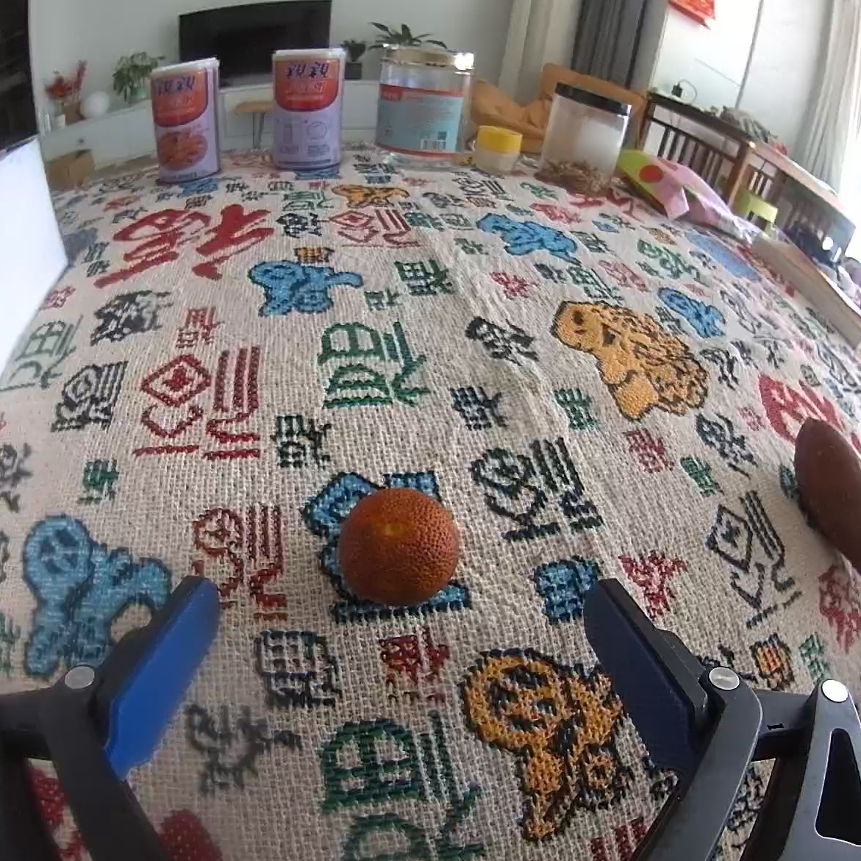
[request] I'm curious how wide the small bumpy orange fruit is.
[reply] 32 mm
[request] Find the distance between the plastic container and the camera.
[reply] 365 mm
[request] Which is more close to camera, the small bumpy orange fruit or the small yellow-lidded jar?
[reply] The small bumpy orange fruit
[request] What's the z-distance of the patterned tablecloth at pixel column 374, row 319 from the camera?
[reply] 209 mm
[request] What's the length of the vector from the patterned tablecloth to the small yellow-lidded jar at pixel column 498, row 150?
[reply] 317 mm
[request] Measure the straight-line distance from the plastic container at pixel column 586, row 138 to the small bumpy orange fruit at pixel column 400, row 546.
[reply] 480 mm
